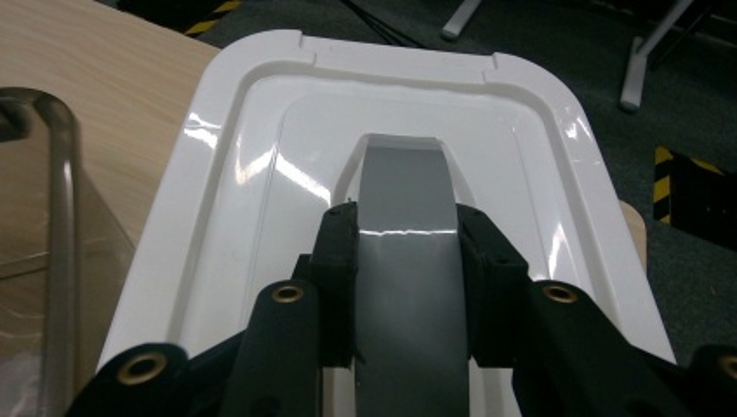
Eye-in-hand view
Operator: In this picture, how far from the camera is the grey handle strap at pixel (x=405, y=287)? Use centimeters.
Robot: about 9.1 cm
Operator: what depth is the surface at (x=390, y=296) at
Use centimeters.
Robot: about 9.0 cm
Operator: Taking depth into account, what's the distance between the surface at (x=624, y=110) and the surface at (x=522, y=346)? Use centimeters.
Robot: about 171.6 cm
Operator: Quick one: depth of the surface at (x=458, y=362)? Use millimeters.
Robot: about 87 mm
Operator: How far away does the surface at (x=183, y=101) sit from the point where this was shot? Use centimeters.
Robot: about 38.2 cm
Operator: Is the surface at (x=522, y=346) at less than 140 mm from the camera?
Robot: yes
